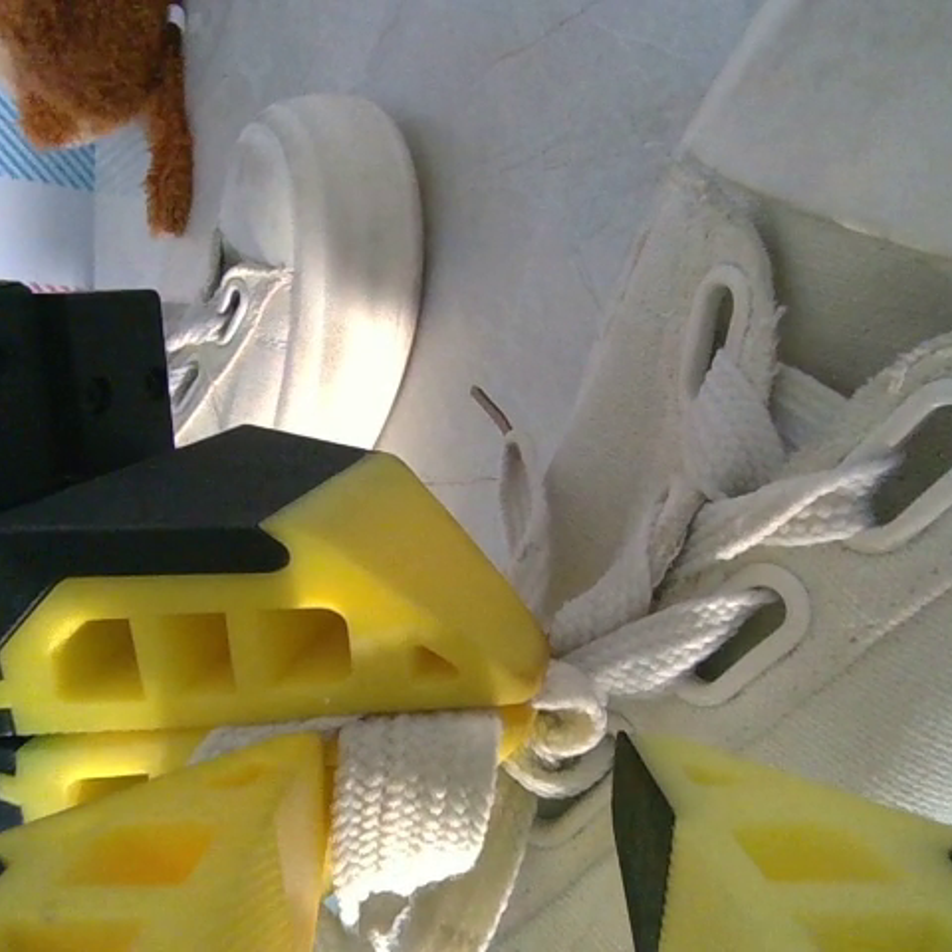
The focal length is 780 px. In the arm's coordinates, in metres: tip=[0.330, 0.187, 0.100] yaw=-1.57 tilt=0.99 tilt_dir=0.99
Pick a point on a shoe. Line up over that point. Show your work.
Shoe: at (294, 342)
Where the gripper would land: (471, 772)
Gap right in the image ≈ -0.151 m
Gap up in the image ≈ 0.082 m
Image right, in the arm's axes = (cos(yaw), sin(yaw)) = (cos(-1.57), sin(-1.57)) = (0.001, -1.000)
Image up, in the arm's axes = (-sin(yaw), cos(yaw)) = (1.000, 0.001)
Move = gap right × image right + gap up × image up = -0.151 × (0.001, -1.000) + 0.082 × (1.000, 0.001) = (0.082, 0.151) m
Goal = tip + move = (0.330, 0.187) + (0.082, 0.151) = (0.412, 0.338) m
Distance to move = √(0.082² + 0.151²) = 0.172 m
Lined up before moving (within 0.02 m)? 0.172 ≥ 0.02, so no
